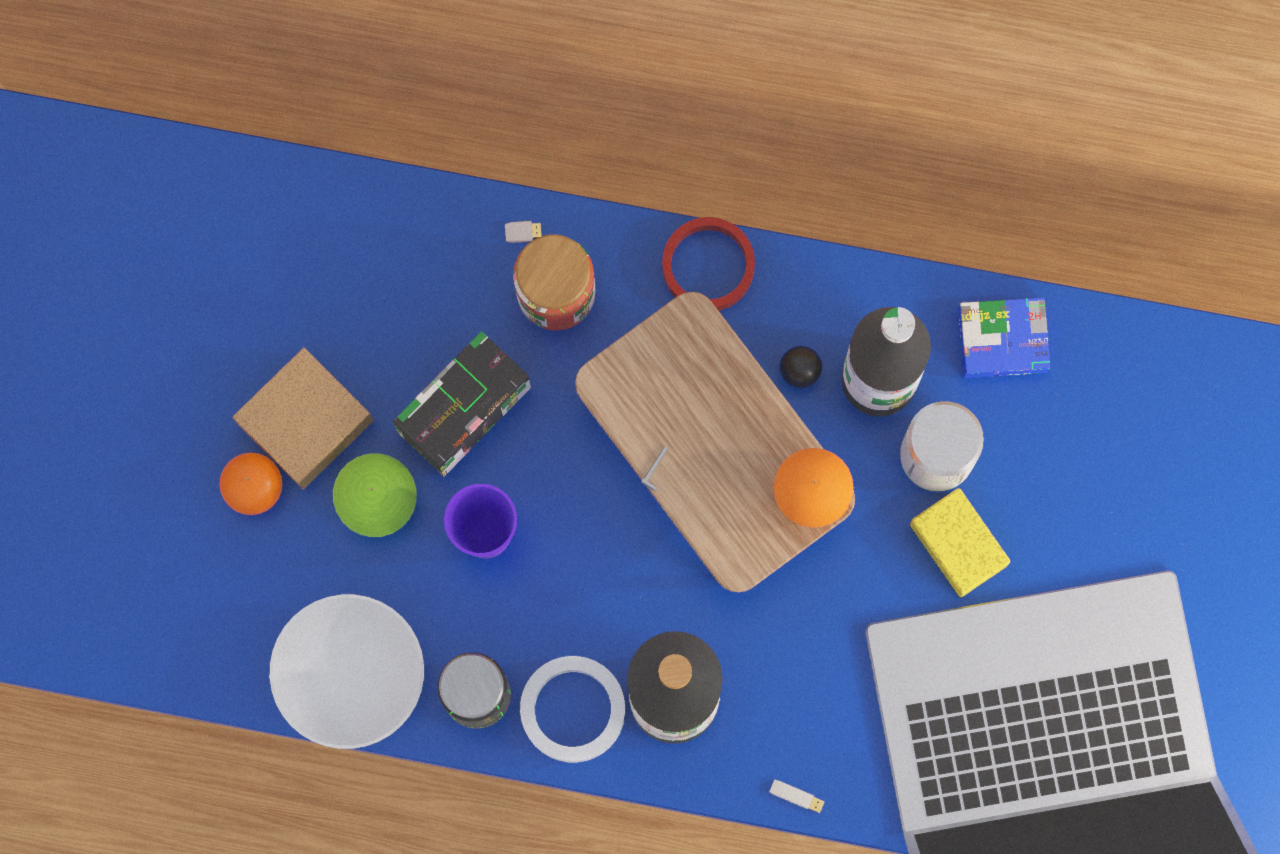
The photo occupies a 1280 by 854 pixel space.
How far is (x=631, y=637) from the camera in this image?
3.533 meters

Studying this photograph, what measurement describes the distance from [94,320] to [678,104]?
0.679 m

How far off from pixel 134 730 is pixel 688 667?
137.6 cm

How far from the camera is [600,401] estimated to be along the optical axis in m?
3.474

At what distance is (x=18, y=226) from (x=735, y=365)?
29.41 inches

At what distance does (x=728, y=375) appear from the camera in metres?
3.477

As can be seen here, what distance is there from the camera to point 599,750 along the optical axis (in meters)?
3.491

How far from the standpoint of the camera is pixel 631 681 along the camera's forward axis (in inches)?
129.38

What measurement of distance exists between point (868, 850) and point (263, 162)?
1.285m

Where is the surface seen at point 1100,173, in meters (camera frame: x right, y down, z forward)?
(0.488, -0.268, 3.767)

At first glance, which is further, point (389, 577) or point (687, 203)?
point (687, 203)

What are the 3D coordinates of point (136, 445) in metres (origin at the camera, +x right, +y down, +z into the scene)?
(-0.505, 0.019, 3.567)

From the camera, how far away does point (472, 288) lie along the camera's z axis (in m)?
3.590

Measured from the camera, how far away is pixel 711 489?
3460mm

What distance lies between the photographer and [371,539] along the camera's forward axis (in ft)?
11.647

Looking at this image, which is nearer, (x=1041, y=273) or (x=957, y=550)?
(x=957, y=550)

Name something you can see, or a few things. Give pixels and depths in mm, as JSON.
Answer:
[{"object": "bowl", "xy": [346, 671], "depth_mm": 3525}, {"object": "jar", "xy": [554, 282], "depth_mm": 3474}]
